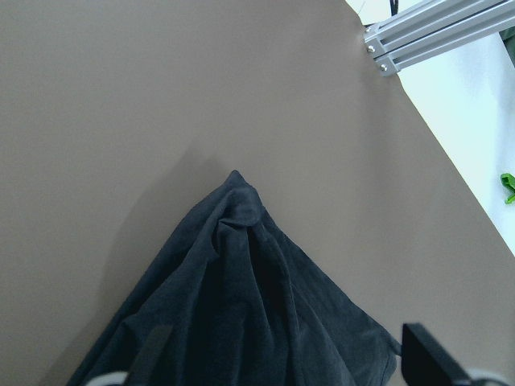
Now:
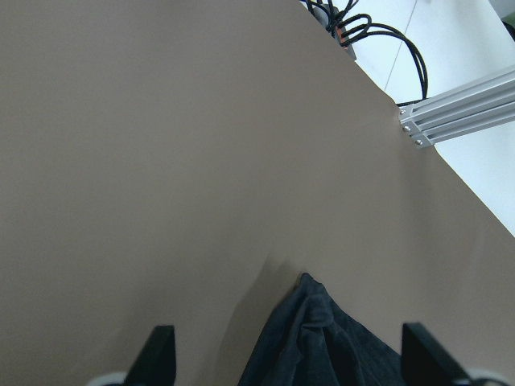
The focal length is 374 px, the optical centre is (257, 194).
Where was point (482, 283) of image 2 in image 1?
[438, 232]
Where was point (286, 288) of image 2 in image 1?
[210, 185]
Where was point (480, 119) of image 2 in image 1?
[449, 35]
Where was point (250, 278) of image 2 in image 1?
[164, 164]
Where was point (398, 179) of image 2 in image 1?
[357, 103]
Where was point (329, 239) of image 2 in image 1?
[269, 144]
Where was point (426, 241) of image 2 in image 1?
[382, 175]
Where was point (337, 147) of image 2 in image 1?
[289, 49]
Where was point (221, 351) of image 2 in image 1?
[115, 237]
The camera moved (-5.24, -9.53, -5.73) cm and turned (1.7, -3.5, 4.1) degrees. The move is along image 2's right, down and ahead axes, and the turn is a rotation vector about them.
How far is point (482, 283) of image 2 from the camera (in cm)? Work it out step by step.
In image 1: (438, 232)
Lens distortion: small
Without the rotation = (438, 232) rotated by (-1.7, 3.5, -4.1) degrees = (470, 230)
Parallax in y = 230 - 283 = -53 px
Pixels from centre = 230 - 194 = 36 px
Depth = (focal length * move down - pixels from centre * move ahead) / parallax = (374 * (-9.53) - 36 * (-5.73)) / (-53) = (-3564.22 - (-206.28)) / (-53) = -3357.94 / (-53) = 63.4 cm
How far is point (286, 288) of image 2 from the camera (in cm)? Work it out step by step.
In image 1: (210, 185)
Lens distortion: small
Without the rotation = (210, 185) rotated by (-1.7, 3.5, -4.1) degrees = (233, 199)
Parallax in y = 199 - 288 = -89 px
Pixels from centre = 199 - 194 = 5 px
Depth = (focal length * move down - pixels from centre * move ahead) / parallax = (374 * (-9.53) - 5 * (-5.73)) / (-89) = (-3564.22 - (-28.65)) / (-89) = -3535.57 / (-89) = 39.7 cm
